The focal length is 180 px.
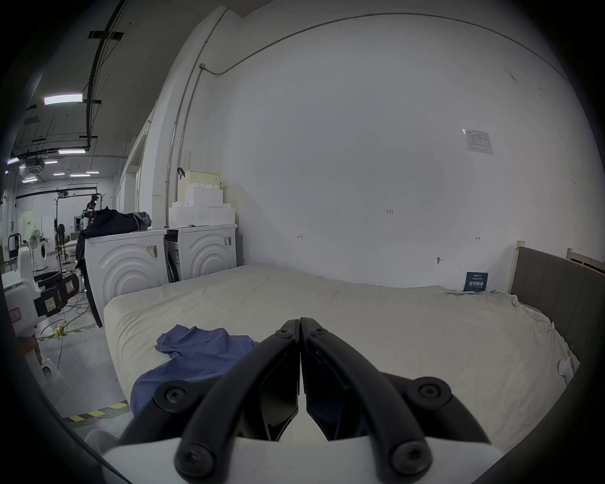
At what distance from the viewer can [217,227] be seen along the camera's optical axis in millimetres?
1339

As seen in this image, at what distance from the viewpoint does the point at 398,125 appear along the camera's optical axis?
90.3cm

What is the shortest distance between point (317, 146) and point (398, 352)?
1.308m

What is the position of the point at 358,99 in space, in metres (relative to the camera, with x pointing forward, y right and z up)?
(0.991, 0.404, 1.043)

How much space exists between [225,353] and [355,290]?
744mm

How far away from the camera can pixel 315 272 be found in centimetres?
131.5

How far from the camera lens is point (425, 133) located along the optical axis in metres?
0.828

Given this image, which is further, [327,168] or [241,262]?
[241,262]

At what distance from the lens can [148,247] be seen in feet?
2.737

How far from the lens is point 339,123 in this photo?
1.091 m

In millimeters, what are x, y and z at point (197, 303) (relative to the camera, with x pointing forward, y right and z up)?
(709, -490, -282)

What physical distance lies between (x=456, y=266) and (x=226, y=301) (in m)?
1.327

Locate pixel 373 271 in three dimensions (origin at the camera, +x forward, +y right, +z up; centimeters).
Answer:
(110.7, 46.3, -19.2)

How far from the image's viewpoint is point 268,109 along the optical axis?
1365 mm

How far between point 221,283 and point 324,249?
2.383ft

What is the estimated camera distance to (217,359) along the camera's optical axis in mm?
398

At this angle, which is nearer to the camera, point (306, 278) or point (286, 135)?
point (306, 278)

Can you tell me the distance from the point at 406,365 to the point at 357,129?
4.308 feet

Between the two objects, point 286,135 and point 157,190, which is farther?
point 157,190

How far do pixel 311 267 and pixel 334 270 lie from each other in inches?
6.95

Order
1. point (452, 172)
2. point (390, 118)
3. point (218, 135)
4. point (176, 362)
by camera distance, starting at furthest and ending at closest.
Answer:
point (218, 135) → point (390, 118) → point (452, 172) → point (176, 362)

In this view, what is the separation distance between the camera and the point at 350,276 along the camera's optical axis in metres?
1.187

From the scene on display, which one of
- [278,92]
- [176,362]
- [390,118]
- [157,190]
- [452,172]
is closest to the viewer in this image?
[176,362]
